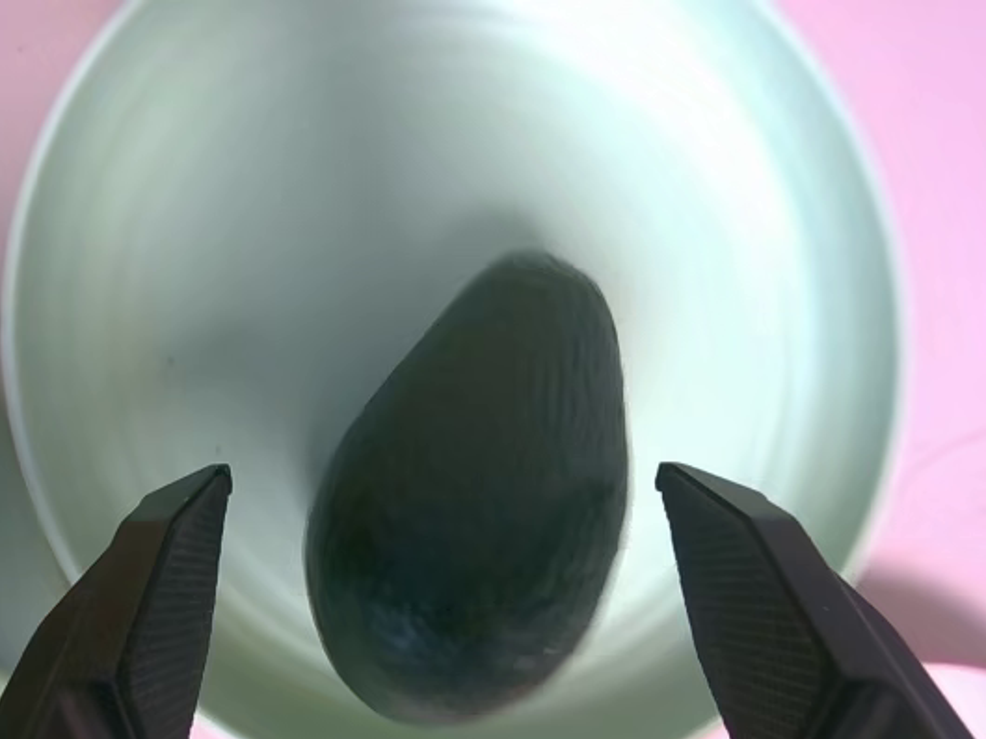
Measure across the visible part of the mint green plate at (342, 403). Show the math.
True size ~ 19.3 cm
Edges: (8, 403), (897, 403)
Size in pixels = 897 - 8 = 889 px
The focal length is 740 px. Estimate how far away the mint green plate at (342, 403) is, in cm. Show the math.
Depth = focal length * true size / size in pixels = 740 * 19.3 / 889 = 16.1 cm
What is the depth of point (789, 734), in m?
0.08
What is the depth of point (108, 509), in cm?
15.9
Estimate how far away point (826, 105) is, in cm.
16.3
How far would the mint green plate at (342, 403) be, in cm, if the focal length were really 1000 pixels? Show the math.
Depth = focal length * true size / size in pixels = 1000 * 19.3 / 889 = 21.7 cm
